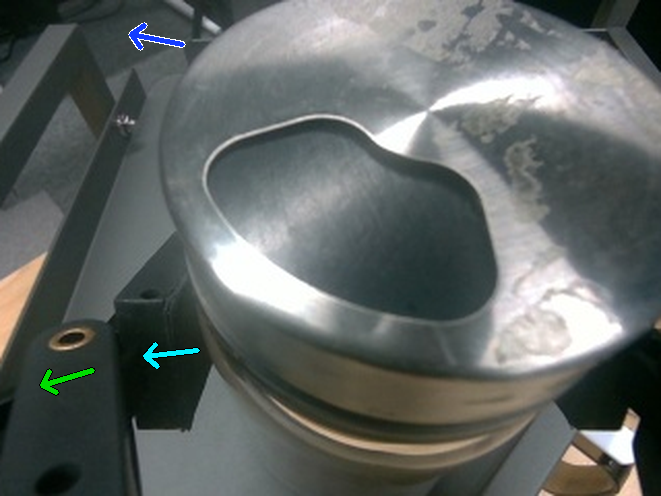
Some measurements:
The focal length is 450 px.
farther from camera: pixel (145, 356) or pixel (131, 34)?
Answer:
Pixel (131, 34)
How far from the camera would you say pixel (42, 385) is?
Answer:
6.3 centimeters
